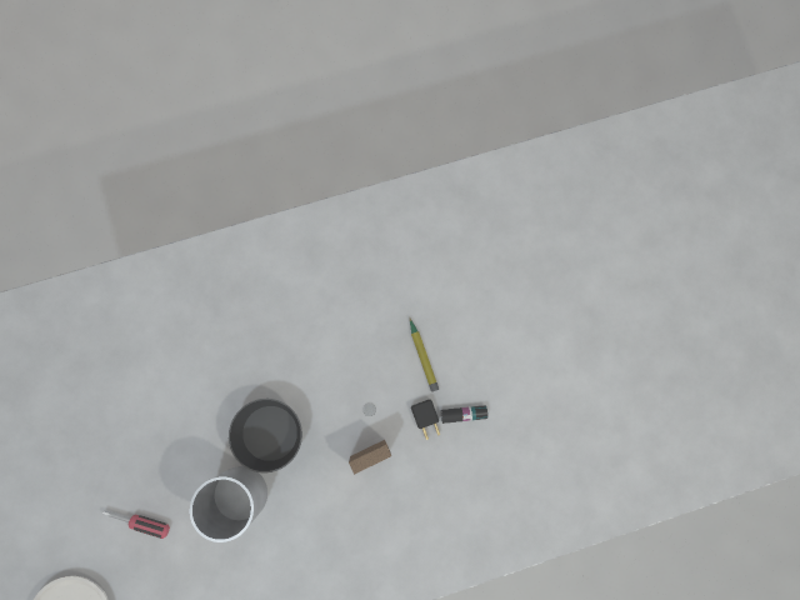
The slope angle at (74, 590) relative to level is 1 deg.
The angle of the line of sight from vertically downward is 8 deg.
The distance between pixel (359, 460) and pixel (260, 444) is 17.1 centimeters.
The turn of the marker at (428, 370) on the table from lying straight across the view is 71 deg.
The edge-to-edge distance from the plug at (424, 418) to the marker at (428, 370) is 1.1 centimeters.
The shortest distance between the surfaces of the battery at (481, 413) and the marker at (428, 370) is 3.0 centimeters.
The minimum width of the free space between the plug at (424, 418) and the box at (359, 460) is 5.3 centimeters.
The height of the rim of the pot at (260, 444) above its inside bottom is 4.5 centimeters.
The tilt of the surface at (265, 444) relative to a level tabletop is 0 deg.
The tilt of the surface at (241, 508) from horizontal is 0 deg.
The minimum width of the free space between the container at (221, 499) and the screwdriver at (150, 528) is 6.9 centimeters.
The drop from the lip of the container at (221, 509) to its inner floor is 12.2 centimeters.
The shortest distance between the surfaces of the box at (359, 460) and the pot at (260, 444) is 7.3 centimeters.
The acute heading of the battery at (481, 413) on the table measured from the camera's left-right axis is 6 deg.
